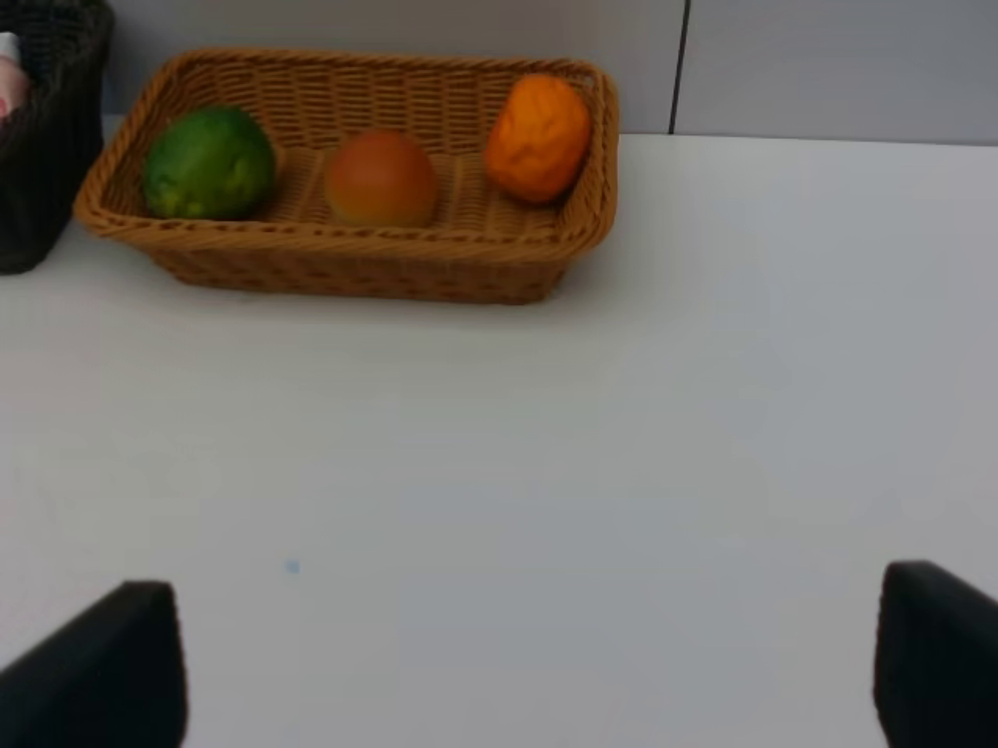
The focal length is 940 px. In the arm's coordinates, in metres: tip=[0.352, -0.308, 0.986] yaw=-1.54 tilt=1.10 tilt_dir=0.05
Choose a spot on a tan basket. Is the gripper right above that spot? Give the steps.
Tan basket: at (490, 248)
Going straight down, the gripper lands: below the picture
Error right in the picture ≈ -0.016 m
Error up in the picture ≈ 0.320 m
Picture right, in the arm's axes = (cos(yaw), sin(yaw)) = (cos(-1.54), sin(-1.54)) = (0.031, -1.000)
Picture up, in the arm's axes = (-sin(yaw), cos(yaw)) = (1.000, 0.031)
Move = error right × picture right + error up × picture up = -0.016 × (0.031, -1.000) + 0.320 × (1.000, 0.031) = (0.320, 0.026) m
Target = tip + move = (0.352, -0.308) + (0.320, 0.026) = (0.672, -0.282) m
Distance to move = √(0.320² + 0.026²) = 0.321 m
Lined up (within 0.02 m)? 0.321 ≥ 0.02, so no
